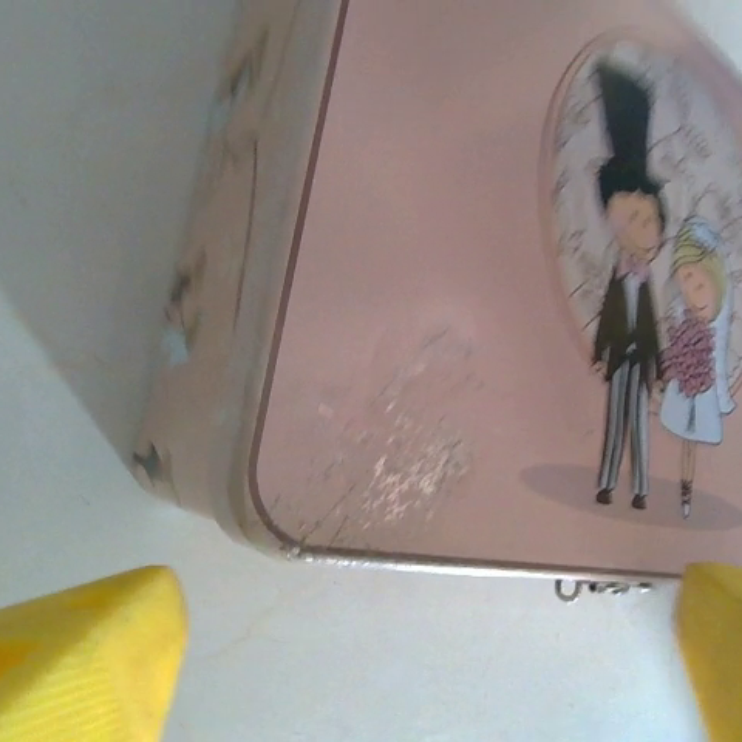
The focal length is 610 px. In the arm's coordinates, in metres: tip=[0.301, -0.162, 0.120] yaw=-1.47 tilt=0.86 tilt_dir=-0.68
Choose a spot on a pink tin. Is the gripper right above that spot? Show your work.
Pink tin: pixel (449, 263)
Going straight down, the gripper lands at: (343, 571)
Error right in the picture: about 0.025 m
Error up in the picture: about 0.063 m
Picture right, in the arm's axes = (cos(yaw), sin(yaw)) = (cos(-1.47), sin(-1.47)) = (0.101, -0.995)
Picture up, in the arm's axes = (-sin(yaw), cos(yaw)) = (0.995, 0.101)
Move = error right * picture right + error up * picture up = 0.025 * (0.101, -0.995) + 0.063 * (0.995, 0.101) = (0.065, -0.019) m
Goal = tip + move = (0.301, -0.162) + (0.065, -0.019) = (0.366, -0.181) m
Length of the move = sqrt(0.065^2 + (-0.019)^2) = 0.068 m
Lined up (within 0.02 m)? 0.068 >= 0.02, so no
